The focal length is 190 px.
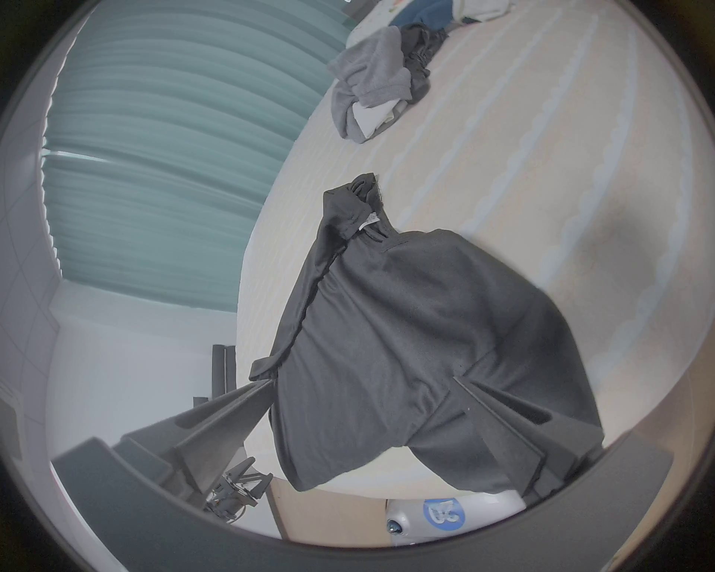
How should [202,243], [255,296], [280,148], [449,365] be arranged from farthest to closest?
[202,243], [280,148], [255,296], [449,365]

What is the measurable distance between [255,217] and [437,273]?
1800mm

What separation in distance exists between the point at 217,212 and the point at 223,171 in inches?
14.85

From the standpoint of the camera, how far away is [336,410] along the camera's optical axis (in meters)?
0.236

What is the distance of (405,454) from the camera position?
6.12 inches

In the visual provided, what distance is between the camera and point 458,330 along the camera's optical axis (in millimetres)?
142

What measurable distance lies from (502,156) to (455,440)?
0.255 meters

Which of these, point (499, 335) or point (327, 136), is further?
point (327, 136)

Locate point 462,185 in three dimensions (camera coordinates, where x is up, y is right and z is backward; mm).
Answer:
(102, 107, -167)

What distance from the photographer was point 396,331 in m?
0.186

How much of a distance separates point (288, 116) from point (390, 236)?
1.491 metres

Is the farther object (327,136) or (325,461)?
(327,136)

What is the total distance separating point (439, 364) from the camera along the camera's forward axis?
14.7 centimetres

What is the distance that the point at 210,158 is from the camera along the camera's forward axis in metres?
1.036

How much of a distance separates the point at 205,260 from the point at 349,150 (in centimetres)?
200.7

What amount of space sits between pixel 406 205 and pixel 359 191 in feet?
0.278

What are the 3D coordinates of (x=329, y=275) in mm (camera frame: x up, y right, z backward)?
(19, -45, -309)

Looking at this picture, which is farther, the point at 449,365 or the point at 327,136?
the point at 327,136

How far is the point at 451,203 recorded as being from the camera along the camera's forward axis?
17.5 centimetres

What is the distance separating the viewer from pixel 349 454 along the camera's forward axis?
7.94 inches

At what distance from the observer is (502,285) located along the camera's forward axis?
0.382ft

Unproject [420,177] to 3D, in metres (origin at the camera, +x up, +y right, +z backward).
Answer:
(0.132, 0.078, -0.208)

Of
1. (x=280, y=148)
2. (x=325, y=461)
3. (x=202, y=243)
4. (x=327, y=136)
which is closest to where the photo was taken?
(x=325, y=461)
